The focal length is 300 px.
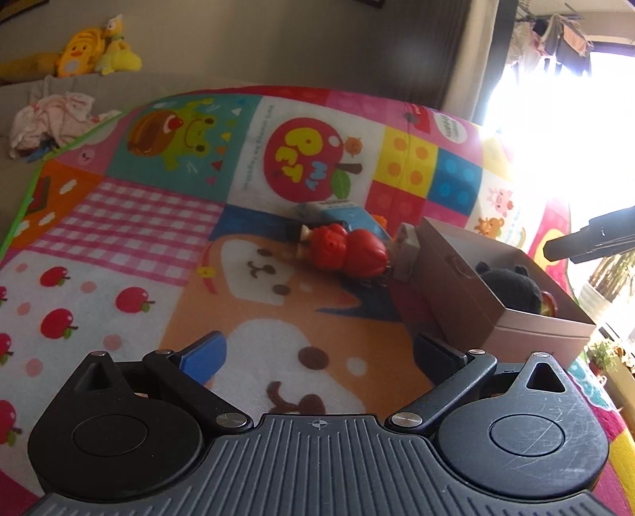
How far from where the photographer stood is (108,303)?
0.18 metres

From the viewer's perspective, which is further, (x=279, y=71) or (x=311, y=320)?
(x=279, y=71)

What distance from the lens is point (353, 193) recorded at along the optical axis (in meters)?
0.44

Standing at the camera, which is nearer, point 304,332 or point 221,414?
point 221,414

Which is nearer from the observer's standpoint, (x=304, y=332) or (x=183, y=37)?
(x=304, y=332)

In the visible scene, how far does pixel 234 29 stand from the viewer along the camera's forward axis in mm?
923

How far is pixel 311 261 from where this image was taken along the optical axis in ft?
0.96

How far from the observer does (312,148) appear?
0.41 metres

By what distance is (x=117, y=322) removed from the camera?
174mm

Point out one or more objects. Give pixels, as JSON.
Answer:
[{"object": "bright window", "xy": [575, 131]}]

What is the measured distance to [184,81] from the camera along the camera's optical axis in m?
0.84

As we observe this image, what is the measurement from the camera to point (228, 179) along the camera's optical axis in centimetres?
39.3

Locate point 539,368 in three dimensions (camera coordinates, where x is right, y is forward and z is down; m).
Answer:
(0.075, 0.074, 0.036)

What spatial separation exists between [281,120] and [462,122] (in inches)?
14.16

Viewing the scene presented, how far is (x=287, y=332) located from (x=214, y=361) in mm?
105

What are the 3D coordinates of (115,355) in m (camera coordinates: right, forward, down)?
(-0.130, 0.151, 0.060)

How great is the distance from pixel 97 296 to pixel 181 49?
1258 mm

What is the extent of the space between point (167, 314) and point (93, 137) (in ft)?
1.24
